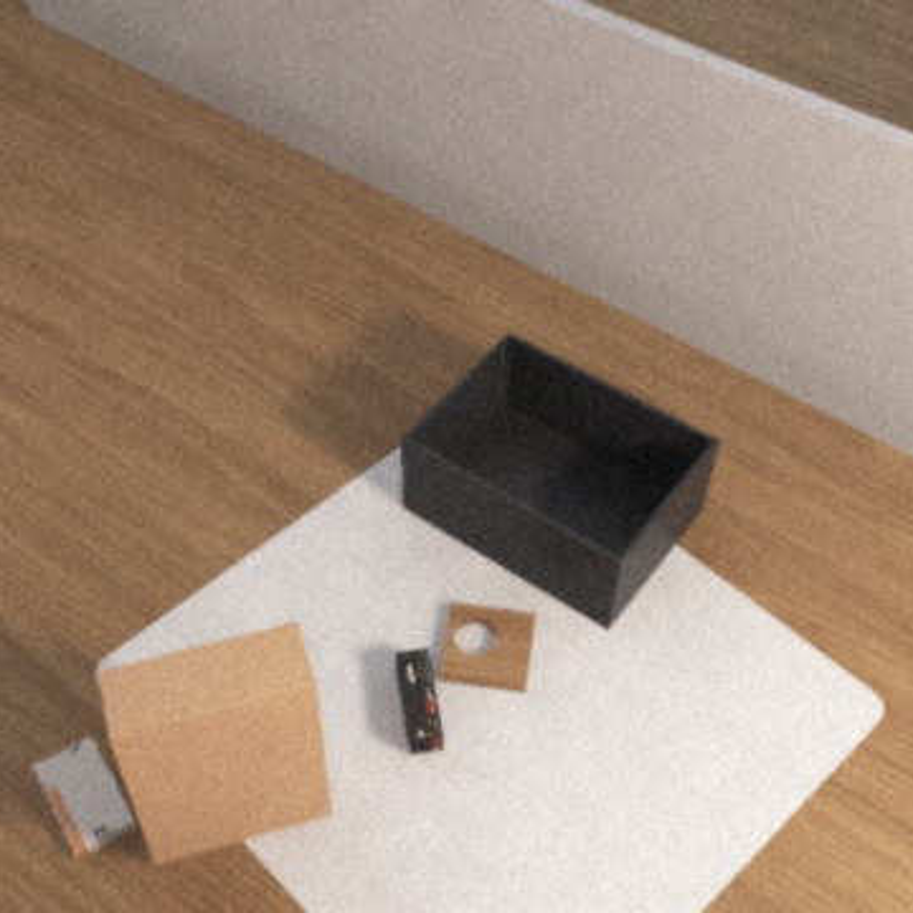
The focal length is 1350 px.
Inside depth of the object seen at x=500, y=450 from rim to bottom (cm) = 8
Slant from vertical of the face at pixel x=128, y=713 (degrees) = 90
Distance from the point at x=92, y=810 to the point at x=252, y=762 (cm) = 15
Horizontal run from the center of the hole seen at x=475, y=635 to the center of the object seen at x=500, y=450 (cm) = 14
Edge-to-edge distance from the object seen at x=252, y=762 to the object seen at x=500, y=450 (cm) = 21
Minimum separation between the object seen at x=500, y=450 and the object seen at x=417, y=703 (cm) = 11
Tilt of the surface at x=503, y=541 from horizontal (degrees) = 90
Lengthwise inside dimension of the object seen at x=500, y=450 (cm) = 19
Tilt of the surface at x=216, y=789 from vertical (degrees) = 0
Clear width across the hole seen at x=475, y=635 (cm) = 3
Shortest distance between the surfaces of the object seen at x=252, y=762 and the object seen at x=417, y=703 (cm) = 6
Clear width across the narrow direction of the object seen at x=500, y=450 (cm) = 13
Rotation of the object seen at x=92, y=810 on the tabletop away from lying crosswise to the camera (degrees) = 57
